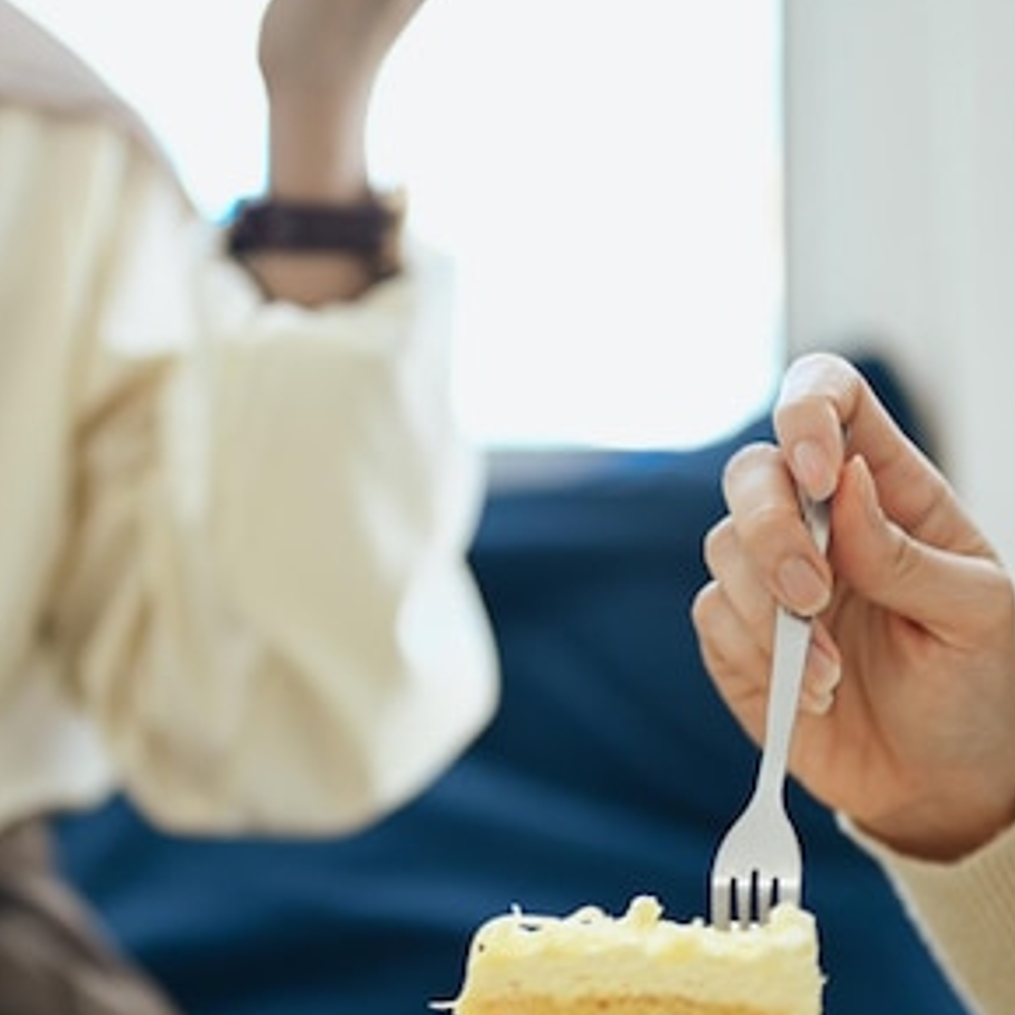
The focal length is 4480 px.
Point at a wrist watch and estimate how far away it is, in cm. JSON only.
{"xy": [323, 229], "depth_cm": 190.3}
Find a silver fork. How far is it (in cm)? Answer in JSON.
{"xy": [764, 813], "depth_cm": 121.6}
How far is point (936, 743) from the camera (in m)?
1.40
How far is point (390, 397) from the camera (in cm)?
189.5
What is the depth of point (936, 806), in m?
1.43
